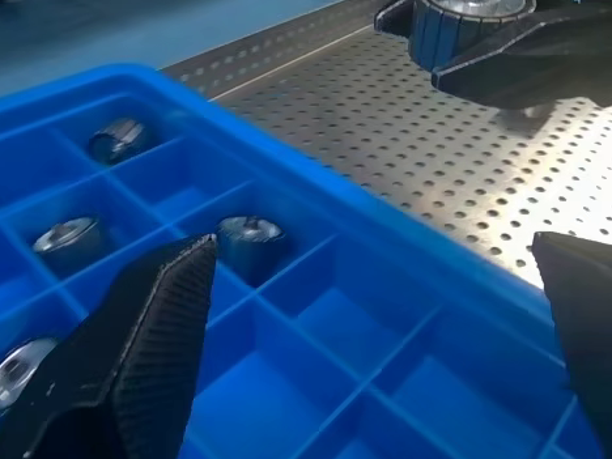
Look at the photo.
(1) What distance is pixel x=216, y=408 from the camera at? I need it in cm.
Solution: 19.9 centimetres
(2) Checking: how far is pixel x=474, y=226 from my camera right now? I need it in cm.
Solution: 29.8 centimetres
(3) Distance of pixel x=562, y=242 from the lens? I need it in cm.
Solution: 9.1 centimetres
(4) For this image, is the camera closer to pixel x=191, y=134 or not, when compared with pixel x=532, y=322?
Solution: No
